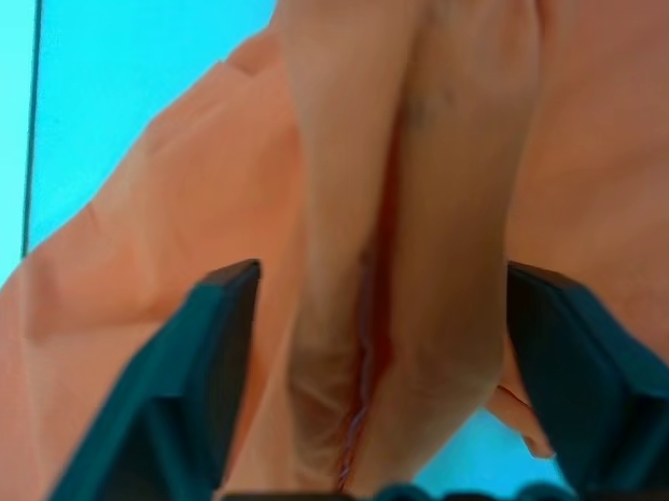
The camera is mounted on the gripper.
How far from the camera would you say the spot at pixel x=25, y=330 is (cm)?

16.3 centimeters

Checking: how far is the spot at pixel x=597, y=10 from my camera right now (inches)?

5.6 inches

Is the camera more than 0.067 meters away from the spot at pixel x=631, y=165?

yes

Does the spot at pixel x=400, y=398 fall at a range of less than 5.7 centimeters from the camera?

no

